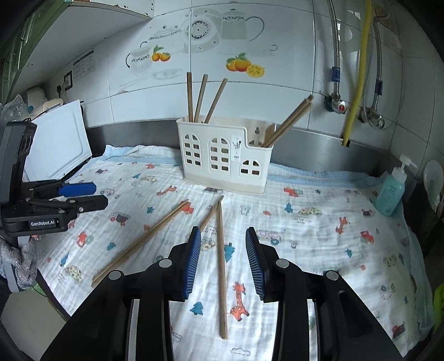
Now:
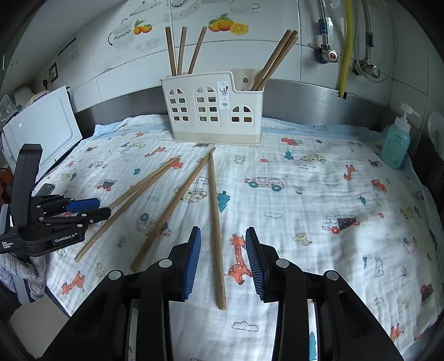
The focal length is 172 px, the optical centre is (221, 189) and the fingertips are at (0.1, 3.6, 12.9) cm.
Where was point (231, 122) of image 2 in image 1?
[240, 173]
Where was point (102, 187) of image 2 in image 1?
[116, 219]
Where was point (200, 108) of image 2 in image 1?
[212, 157]
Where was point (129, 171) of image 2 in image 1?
[142, 208]
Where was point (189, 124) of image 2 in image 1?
[201, 169]
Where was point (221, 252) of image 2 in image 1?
[225, 296]
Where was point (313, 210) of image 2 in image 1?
[303, 263]
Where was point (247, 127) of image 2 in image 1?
[254, 179]
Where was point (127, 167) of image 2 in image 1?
[140, 203]
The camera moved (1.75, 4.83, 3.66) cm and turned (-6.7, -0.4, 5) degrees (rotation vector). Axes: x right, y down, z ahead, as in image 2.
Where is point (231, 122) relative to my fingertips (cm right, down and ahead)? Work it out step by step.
Match in image 1: (240, 173)
Lens distortion: too large to triangulate
Depth by eye ≈ 29.7 cm
Right of the camera ≈ 1.9 cm
Down from the camera ≈ -12.1 cm
Offset = (right, down, depth) - fingertips = (1.9, -12.1, 29.7) - (0.1, 3.6, 12.9) = (1.8, -15.7, 16.8) cm
Would closing now pinch that exact spot? no
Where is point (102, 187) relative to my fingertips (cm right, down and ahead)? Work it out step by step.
Match in image 1: (116, 219)
Lens distortion: too large to triangulate
Depth by eye ≈ 26.1 cm
Right of the camera ≈ -22.0 cm
Down from the camera ≈ -0.4 cm
Offset = (right, down, depth) - fingertips = (-22.0, -0.4, 26.1) - (0.1, 3.6, 12.9) = (-22.1, -4.0, 13.2) cm
Would closing now pinch that exact spot? no
